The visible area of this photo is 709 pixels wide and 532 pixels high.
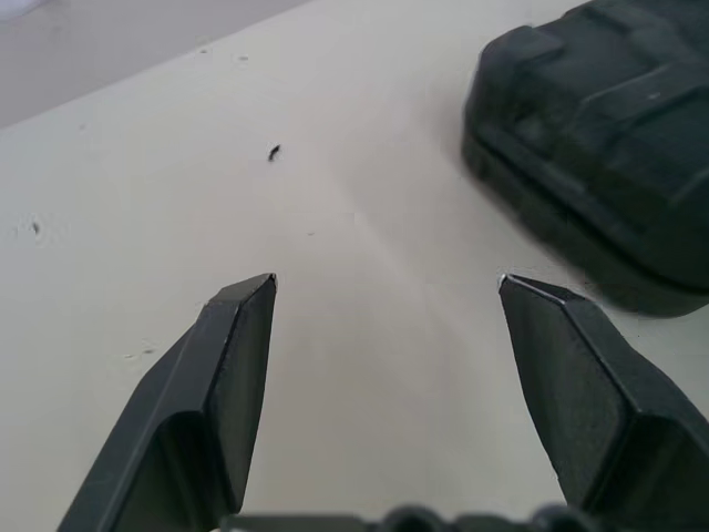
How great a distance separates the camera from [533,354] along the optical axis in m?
0.086

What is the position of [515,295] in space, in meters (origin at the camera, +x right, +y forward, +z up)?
(0.035, 0.096, -0.006)

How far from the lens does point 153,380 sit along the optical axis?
63 mm

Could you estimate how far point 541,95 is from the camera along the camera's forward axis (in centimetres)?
16.9

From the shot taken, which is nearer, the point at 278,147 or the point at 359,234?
the point at 359,234

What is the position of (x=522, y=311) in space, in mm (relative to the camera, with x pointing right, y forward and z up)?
(35, 92, -10)

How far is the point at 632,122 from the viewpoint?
0.149 meters

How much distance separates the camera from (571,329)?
0.071 metres

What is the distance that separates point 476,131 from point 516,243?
5.3 centimetres

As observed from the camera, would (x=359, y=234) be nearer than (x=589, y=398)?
No

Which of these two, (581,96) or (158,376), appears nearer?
(158,376)

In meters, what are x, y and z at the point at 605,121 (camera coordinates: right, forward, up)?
(0.088, 0.153, 0.051)

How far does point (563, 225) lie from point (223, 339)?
151mm

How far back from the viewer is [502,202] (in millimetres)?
199

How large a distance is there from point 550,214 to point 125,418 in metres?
0.167

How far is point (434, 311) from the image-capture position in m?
0.164

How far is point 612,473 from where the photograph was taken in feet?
0.205

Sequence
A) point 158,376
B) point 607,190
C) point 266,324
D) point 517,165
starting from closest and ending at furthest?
point 158,376 → point 266,324 → point 607,190 → point 517,165

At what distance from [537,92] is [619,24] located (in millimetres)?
50

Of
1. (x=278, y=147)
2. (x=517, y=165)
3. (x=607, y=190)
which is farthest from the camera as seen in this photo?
(x=278, y=147)

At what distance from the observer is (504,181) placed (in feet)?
0.627

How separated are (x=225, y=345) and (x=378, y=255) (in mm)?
122

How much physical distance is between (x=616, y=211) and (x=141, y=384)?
0.161m
